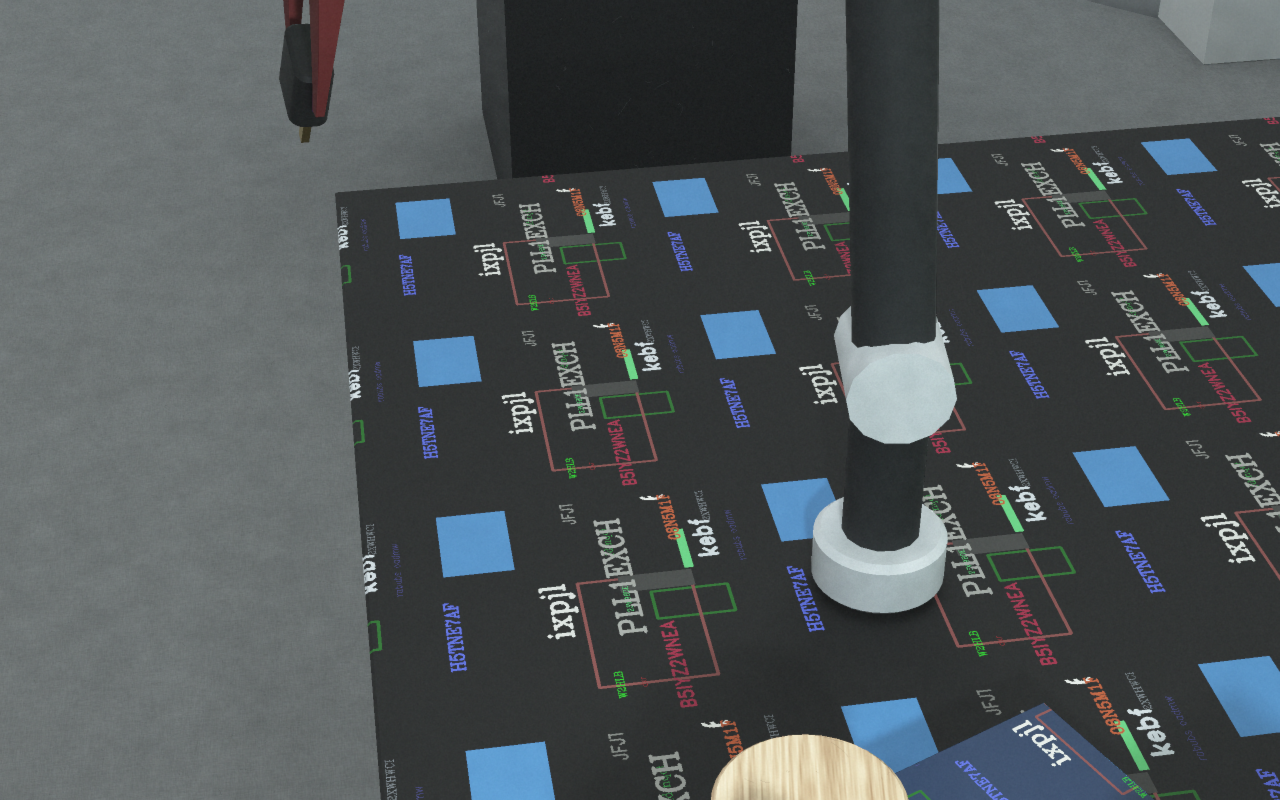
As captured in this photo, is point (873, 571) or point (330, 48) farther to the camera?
point (873, 571)

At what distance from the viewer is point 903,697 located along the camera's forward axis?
3.421 ft

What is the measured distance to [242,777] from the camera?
7.449 ft

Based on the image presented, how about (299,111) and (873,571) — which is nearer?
(299,111)

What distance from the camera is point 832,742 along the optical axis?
801 millimetres

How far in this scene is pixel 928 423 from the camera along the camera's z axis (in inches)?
40.53

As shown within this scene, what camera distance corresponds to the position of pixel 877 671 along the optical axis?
1.060 meters

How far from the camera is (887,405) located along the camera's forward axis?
1.022 meters

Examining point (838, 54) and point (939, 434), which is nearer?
point (939, 434)

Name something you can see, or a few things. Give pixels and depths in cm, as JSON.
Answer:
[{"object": "charger", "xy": [299, 80], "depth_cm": 92.1}]

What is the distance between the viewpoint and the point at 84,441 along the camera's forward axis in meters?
2.825

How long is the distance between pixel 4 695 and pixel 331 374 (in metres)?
0.767

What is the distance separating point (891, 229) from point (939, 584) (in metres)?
0.235

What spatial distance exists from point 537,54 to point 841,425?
1880mm

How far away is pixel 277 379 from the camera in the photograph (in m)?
2.956

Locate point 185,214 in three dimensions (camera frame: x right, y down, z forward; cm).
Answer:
(-78.2, -31.9, 338.0)

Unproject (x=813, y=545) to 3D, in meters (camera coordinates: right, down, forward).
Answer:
(0.098, 0.082, 1.111)

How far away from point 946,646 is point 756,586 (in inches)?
4.48
